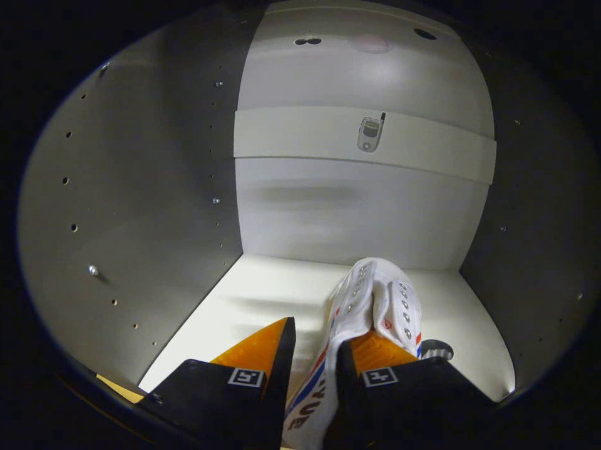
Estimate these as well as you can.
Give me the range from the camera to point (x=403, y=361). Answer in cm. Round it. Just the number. 7
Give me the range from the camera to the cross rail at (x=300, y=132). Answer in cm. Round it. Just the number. 21
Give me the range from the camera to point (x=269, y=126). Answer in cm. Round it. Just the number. 22
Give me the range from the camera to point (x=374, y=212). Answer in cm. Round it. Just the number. 23
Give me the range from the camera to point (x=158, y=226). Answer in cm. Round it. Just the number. 14
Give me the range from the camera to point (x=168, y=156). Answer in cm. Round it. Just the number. 14
